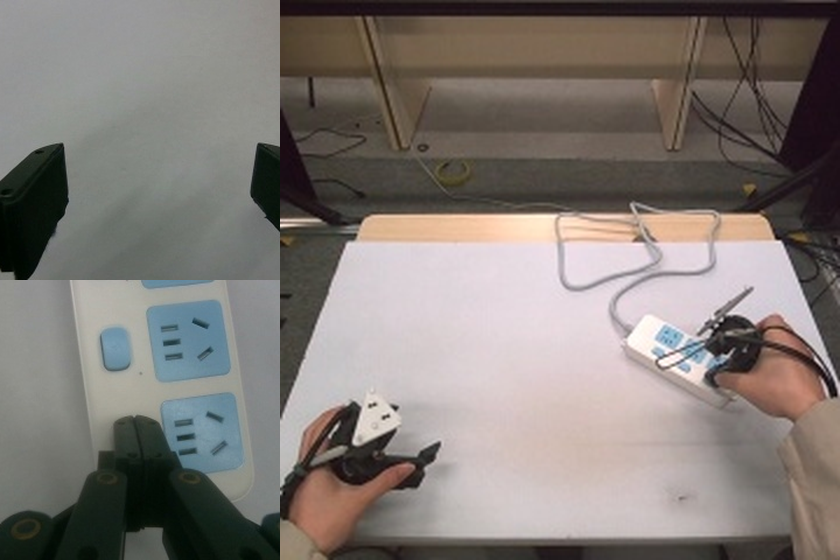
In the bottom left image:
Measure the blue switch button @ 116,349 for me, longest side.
~1.9 cm
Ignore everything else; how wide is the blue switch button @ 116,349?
~1.2 cm
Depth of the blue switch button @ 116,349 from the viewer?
~10.8 cm
